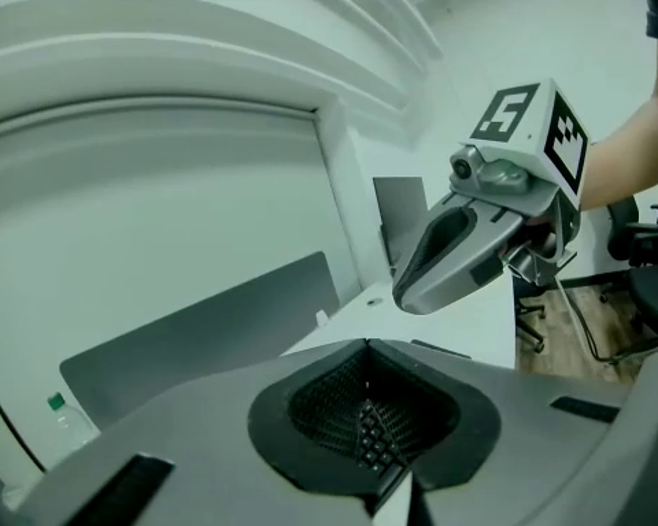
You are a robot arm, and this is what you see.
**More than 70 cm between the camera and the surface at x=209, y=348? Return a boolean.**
false

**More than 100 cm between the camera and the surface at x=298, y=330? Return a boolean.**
false

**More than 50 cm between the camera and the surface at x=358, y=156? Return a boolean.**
true

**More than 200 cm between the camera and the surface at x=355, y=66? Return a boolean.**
false

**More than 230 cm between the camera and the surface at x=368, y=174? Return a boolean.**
false

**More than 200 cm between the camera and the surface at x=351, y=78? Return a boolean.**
false

